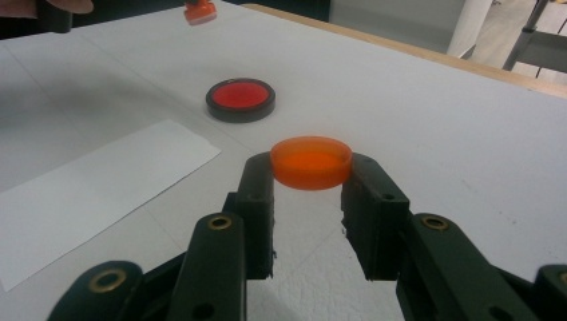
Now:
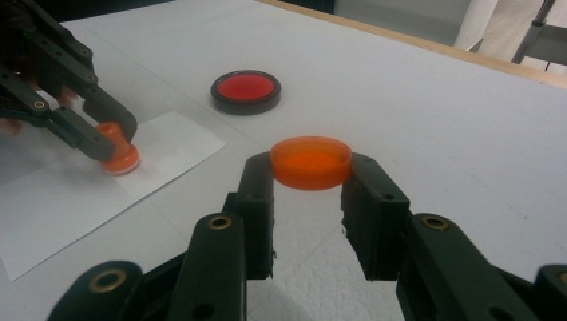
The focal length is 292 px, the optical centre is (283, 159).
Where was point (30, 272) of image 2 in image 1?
[24, 281]
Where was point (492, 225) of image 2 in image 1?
[482, 230]
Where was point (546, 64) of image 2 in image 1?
[537, 71]
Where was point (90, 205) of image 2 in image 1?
[85, 213]
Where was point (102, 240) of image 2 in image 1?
[97, 248]
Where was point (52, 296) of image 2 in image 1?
[46, 305]
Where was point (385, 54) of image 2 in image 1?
[378, 61]
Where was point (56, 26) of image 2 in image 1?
moved
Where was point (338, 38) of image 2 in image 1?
[332, 45]
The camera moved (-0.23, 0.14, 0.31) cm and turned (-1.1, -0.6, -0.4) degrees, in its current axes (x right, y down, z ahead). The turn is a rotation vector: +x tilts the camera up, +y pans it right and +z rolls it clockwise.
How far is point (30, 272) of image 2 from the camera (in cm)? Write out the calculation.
Same point in image 1: (24, 281)
Lens distortion: small
Corrected for the turn = (24, 281) rotated by (1.1, 0.6, 0.4) degrees = (31, 272)
Disparity in x = 31 - 30 = 1 px, too small to triangulate
Estimated depth ≈ 15.5 cm
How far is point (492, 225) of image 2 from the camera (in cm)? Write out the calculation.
Same point in image 1: (482, 230)
Lens distortion: small
Corrected for the turn = (482, 230) rotated by (1.1, 0.6, 0.4) degrees = (485, 226)
Disparity in x = 485 - 492 = -7 px, too small to triangulate
Estimated depth ≈ 17.9 cm
